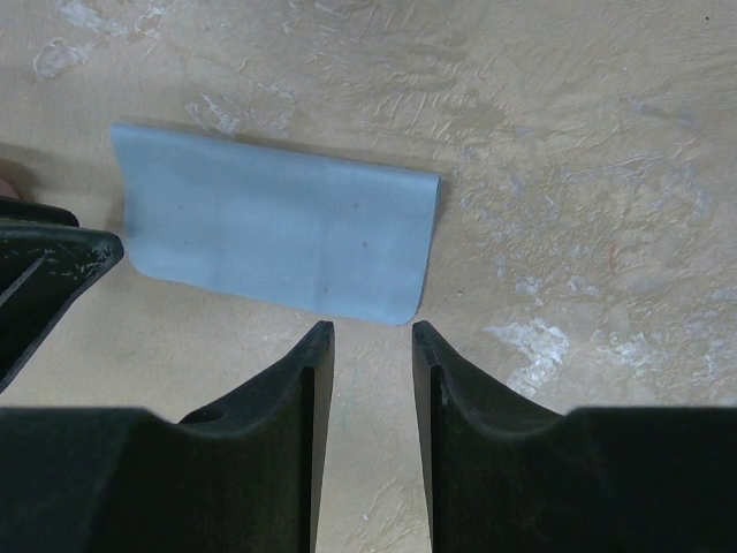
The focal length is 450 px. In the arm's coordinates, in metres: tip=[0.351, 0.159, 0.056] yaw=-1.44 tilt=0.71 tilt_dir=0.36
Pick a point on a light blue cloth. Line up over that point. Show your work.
Light blue cloth: at (316, 233)
Going straight down, the gripper lands at: (393, 300)
Gap right in the picture ≈ -0.033 m
Gap up in the picture ≈ 0.028 m
Picture right, in the arm's axes = (cos(yaw), sin(yaw)) = (cos(-1.44), sin(-1.44)) = (0.130, -0.991)
Picture up, in the arm's axes = (-sin(yaw), cos(yaw)) = (0.991, 0.130)
Move = gap right × picture right + gap up × picture up = -0.033 × (0.130, -0.991) + 0.028 × (0.991, 0.130) = (0.023, 0.036) m
Goal = tip + move = (0.351, 0.159) + (0.023, 0.036) = (0.374, 0.195) m
Length of the move = √(0.023² + 0.036²) = 0.043 m
Lined up to begin with (within 0.02 m)? 0.043 ≥ 0.02, so no
